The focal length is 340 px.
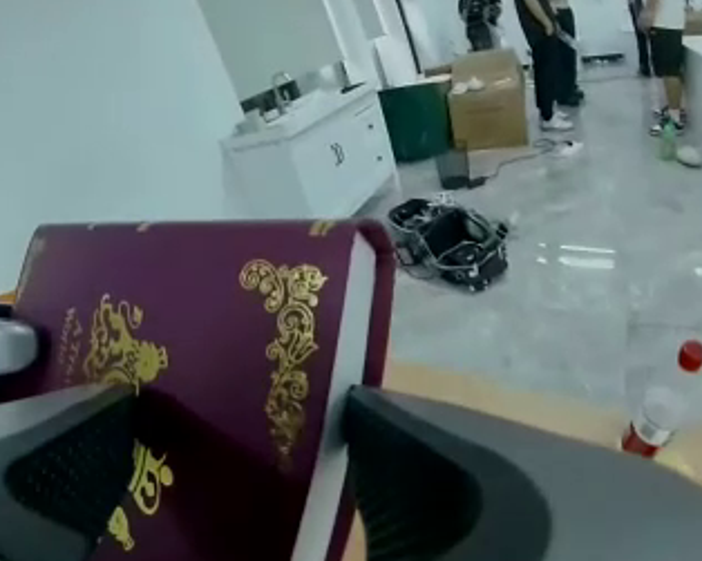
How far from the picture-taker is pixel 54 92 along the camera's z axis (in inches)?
35.50

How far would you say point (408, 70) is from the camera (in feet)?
11.56

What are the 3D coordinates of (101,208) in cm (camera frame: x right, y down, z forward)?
(-110.2, -29.9, 120.5)

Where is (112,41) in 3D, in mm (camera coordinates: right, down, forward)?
(-1049, -1113, 1046)

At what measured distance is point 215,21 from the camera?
161.5 cm

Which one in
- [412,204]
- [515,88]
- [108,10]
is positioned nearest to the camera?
[108,10]

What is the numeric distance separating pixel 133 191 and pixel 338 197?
1.10m

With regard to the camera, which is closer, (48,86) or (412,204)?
(48,86)

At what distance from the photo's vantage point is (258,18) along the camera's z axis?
189.5 cm

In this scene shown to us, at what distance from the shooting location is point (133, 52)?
3.743 feet

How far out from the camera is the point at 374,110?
6.767 ft

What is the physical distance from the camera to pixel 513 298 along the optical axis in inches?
56.12

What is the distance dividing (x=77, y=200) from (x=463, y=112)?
2.74 meters

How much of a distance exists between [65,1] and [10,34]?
31.6 centimetres

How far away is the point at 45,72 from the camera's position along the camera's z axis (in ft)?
2.77

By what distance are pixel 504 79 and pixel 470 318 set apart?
208.9 centimetres

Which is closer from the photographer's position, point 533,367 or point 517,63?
point 533,367

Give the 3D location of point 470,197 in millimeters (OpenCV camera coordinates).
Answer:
(770, -499, 2144)

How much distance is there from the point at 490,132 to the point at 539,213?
1111mm

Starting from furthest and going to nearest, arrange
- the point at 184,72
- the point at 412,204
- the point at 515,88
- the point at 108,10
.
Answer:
the point at 515,88, the point at 412,204, the point at 184,72, the point at 108,10

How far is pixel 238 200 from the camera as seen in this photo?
6.073 feet

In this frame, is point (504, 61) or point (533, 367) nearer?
point (533, 367)

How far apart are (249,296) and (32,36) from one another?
1.71 meters
